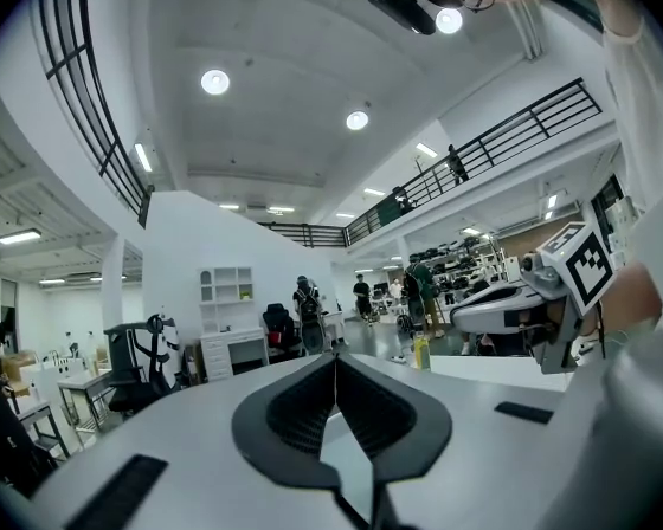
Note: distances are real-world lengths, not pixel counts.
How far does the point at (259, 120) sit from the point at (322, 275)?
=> 493 centimeters
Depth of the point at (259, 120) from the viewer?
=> 423 centimeters
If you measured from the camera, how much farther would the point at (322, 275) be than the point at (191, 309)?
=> 181 centimeters
